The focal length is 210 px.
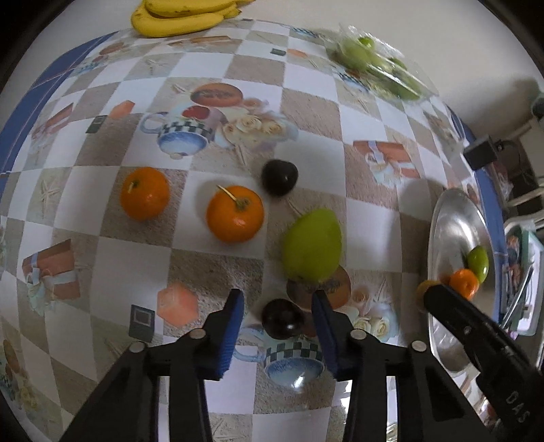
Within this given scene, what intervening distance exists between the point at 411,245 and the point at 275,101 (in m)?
0.200

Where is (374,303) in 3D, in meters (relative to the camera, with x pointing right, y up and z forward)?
(0.083, -0.054, 0.157)

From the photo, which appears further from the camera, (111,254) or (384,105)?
(384,105)

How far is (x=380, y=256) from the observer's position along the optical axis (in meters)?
0.168

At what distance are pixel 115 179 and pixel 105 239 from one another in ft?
0.165

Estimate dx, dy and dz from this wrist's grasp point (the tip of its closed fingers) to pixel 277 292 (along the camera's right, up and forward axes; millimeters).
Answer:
(2, -2, 12)

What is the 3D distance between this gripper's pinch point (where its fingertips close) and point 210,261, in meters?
0.048

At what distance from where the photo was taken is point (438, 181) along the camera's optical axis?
8.61 inches

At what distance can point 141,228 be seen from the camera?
12.9cm

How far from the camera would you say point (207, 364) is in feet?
0.207

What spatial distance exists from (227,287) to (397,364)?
0.362ft

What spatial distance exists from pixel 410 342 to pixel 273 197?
19.2 centimetres

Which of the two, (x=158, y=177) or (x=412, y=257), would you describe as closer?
(x=158, y=177)

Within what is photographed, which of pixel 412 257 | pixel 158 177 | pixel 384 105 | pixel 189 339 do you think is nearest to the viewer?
pixel 189 339

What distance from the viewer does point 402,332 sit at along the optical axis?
0.521 feet

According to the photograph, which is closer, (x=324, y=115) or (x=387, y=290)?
(x=387, y=290)

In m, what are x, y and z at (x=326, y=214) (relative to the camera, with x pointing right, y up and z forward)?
(0.033, 0.016, 0.133)

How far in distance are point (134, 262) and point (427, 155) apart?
0.360m

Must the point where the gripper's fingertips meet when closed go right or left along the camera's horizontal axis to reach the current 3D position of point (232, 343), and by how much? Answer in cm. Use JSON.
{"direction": "left", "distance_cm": 1.9}

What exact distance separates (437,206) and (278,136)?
0.167 m

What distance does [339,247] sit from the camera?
129mm

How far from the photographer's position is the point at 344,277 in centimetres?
15.6

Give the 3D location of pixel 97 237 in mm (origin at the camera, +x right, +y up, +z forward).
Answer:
(-138, 2, 117)

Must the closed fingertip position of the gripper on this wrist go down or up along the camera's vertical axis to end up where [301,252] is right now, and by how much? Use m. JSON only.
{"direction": "up", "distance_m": 0.027}

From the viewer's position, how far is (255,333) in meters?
0.132

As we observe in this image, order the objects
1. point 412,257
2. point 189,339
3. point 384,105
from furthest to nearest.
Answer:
point 384,105
point 412,257
point 189,339

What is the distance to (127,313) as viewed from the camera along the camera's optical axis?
11.3 cm
